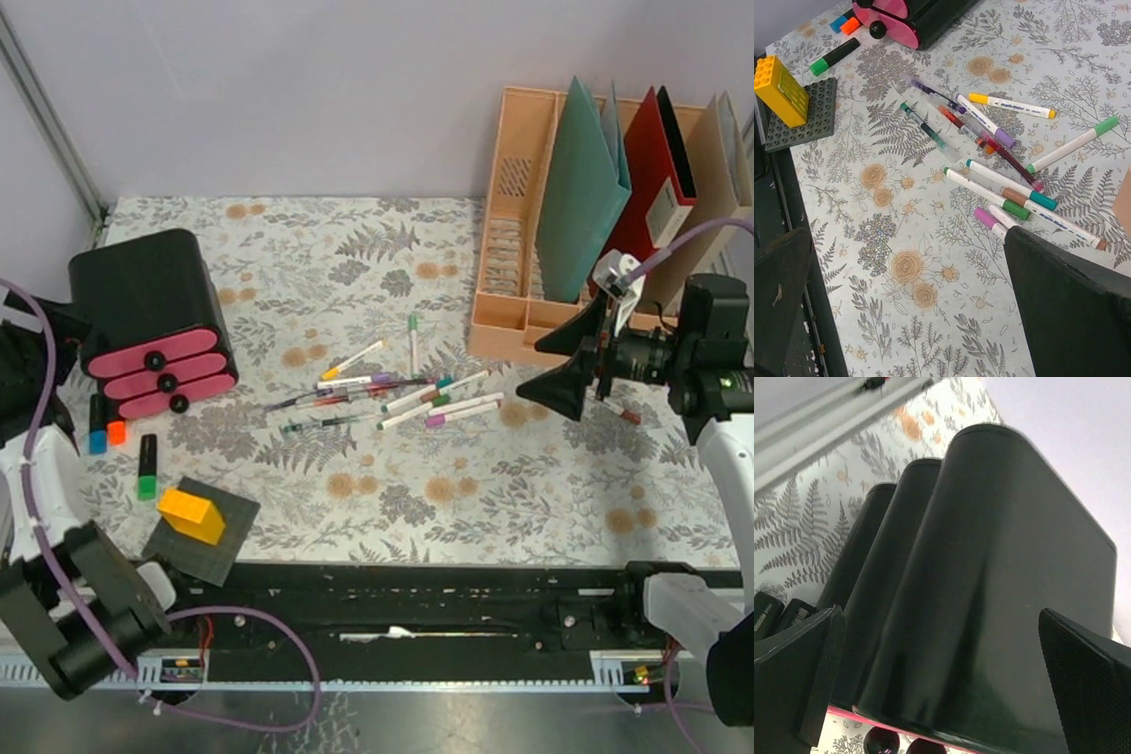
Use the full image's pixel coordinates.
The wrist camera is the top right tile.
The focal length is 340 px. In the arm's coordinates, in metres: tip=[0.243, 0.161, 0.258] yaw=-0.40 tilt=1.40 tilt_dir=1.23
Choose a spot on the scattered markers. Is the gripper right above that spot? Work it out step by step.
Scattered markers: at (1003, 180)
Going straight down, the gripper lands at: (985, 321)
Offset right in the picture ≈ 0.040 m
Offset up in the picture ≈ 0.161 m
Picture right, in the arm's axes = (cos(yaw), sin(yaw)) = (cos(-0.40), sin(-0.40)) = (0.921, -0.389)
Picture up, in the arm's axes = (-sin(yaw), cos(yaw)) = (0.389, 0.921)
Move = offset right · picture right + offset up · picture up = 0.040 · (0.921, -0.389) + 0.161 · (0.389, 0.921) = (0.099, 0.133) m
Goal = tip + move = (0.243, 0.161) + (0.099, 0.133) = (0.342, 0.294) m
Length of the move = √(0.099² + 0.133²) = 0.166 m
Lined up (within 0.02 m)? 0.166 ≥ 0.02, so no
